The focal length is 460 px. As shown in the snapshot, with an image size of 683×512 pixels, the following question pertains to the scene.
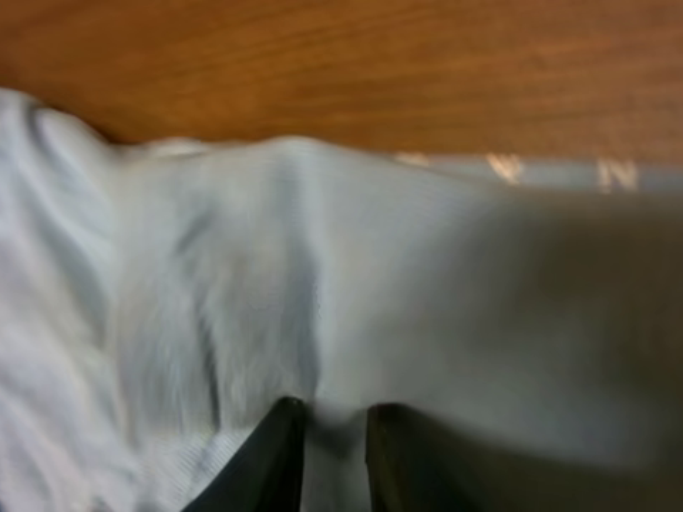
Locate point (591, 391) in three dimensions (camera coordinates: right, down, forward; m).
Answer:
(0.044, 0.024, 0.081)

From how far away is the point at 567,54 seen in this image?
0.100m

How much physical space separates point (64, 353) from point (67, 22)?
0.148m

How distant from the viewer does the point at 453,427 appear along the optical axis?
8.9 centimetres

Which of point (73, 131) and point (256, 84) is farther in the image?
point (73, 131)

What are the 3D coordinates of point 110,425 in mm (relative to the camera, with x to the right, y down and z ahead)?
(-63, 47, 125)

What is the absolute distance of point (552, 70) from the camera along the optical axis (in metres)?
0.101

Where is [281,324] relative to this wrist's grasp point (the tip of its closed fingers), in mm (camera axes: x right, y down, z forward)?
(-12, -19, 9)

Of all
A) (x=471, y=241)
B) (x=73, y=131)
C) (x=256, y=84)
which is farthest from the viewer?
(x=73, y=131)

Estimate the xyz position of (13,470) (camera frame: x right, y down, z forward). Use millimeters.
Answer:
(-109, 71, 150)

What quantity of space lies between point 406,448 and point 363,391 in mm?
27

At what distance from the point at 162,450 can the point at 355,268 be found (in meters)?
0.069

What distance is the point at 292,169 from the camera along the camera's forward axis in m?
0.106

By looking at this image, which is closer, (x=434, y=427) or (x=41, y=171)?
(x=434, y=427)

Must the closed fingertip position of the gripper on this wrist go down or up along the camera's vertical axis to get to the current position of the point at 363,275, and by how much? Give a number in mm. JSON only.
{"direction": "up", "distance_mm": 30}

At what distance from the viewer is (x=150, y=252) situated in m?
0.120

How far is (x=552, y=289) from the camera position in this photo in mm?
85

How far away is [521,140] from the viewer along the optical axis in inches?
4.05

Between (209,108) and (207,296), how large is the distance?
70 mm

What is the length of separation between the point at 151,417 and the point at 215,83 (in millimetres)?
103

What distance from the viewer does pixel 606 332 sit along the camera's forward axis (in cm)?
8.1

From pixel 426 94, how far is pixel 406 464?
3.38 inches

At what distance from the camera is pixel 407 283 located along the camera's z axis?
0.307 ft

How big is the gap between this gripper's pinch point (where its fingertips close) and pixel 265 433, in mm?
23

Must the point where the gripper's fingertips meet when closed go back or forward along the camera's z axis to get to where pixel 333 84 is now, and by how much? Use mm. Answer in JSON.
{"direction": "forward", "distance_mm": 33}

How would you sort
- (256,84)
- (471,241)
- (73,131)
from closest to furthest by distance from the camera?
(471,241)
(256,84)
(73,131)

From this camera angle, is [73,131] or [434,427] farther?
[73,131]
